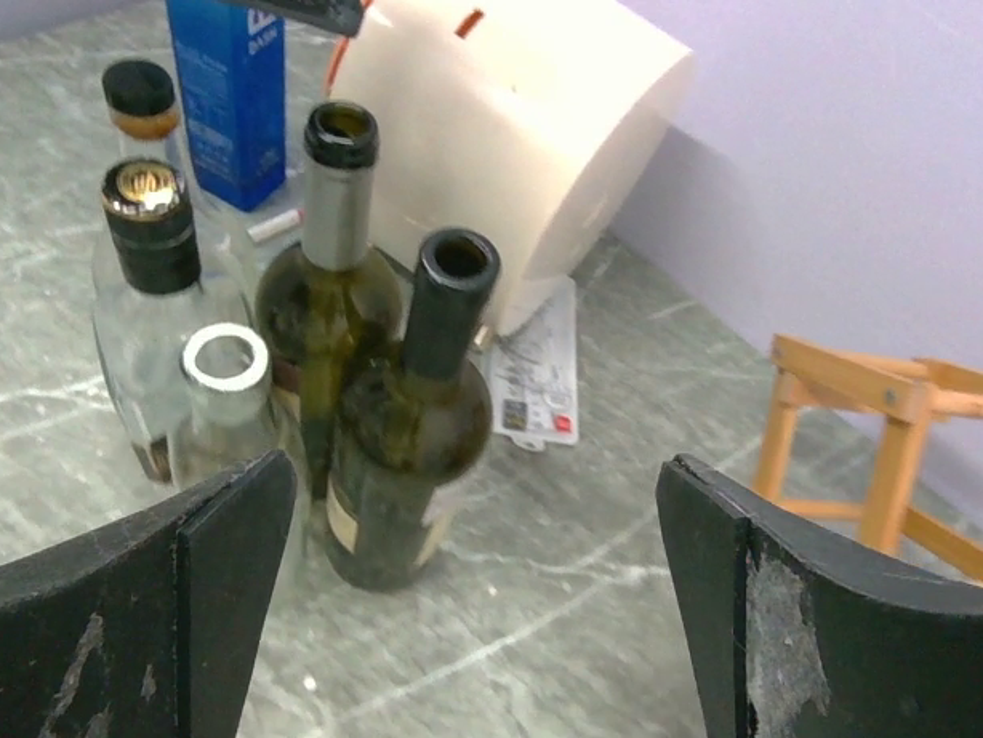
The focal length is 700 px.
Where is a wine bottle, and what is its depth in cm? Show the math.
Location: (412, 431)
Opposite edges: (351, 382), (486, 440)
Apparent size = sqrt((486 - 351)^2 + (440 - 382)^2) = 147 px
True size ≈ 6.6 cm
Distance = focal length * true size / apparent size = 700 * 6.6 / 147 = 31.4 cm
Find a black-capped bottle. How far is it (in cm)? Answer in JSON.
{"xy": [167, 300], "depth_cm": 27.2}
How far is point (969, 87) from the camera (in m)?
0.453
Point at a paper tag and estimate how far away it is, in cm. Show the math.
Location: (533, 388)
Opposite edges: (489, 364), (575, 362)
Apparent size = sqrt((575 - 489)^2 + (364 - 362)^2) = 86 px
True size ≈ 7.5 cm
Distance = focal length * true size / apparent size = 700 * 7.5 / 86 = 61.0 cm
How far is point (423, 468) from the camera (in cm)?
30.5
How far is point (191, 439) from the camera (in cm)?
26.7
